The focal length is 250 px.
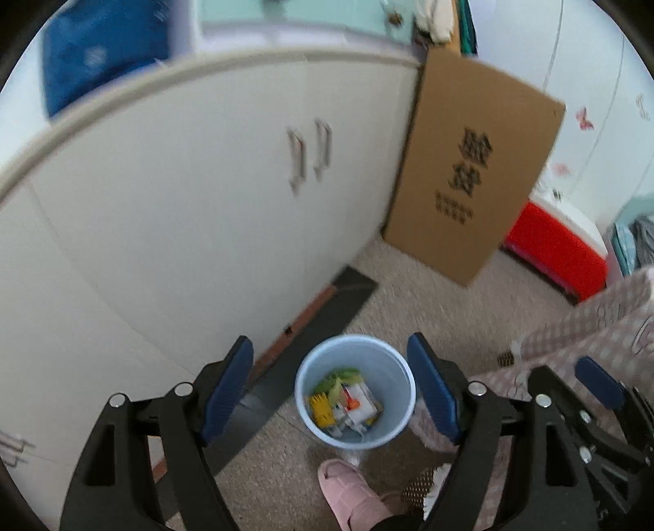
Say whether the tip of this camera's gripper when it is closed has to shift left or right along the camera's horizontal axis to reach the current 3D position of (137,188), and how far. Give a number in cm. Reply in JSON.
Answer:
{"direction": "left", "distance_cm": 20.2}

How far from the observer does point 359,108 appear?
452mm

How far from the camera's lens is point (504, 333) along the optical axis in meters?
0.836

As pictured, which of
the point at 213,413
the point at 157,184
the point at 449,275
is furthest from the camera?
the point at 449,275

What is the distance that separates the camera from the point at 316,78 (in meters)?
0.310

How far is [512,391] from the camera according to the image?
10.61 inches

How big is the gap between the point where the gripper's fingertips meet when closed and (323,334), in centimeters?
71.4

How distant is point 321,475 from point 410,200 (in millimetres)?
916

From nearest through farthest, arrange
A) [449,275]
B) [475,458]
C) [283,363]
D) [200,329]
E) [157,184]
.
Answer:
1. [475,458]
2. [157,184]
3. [200,329]
4. [283,363]
5. [449,275]

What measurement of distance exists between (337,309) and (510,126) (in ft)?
2.750

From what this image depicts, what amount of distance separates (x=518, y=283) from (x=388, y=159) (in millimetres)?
910

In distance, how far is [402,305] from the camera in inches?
35.64

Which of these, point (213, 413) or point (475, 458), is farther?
point (213, 413)

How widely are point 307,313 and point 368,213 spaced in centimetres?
40.2

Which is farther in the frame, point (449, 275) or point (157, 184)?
point (449, 275)

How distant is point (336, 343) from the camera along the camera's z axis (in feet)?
1.753

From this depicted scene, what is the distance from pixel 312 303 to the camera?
89.7 cm

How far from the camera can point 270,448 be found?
581 mm

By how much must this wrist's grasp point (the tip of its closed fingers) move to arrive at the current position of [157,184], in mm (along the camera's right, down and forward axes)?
(-188, -133, 88)

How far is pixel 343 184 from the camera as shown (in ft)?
1.914

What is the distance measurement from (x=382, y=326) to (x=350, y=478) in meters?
0.529

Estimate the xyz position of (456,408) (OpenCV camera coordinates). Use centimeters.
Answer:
(4.1, 4.4, 6.5)

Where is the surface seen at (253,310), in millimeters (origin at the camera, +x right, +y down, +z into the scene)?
(-169, 85, 544)

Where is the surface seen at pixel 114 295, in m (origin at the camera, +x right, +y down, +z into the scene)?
(-0.264, 0.028, 0.225)

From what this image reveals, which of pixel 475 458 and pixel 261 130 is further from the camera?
pixel 261 130

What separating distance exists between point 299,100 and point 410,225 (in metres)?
0.748

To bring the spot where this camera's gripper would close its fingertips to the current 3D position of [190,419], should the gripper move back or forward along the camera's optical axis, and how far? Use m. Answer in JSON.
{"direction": "back", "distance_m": 0.072}
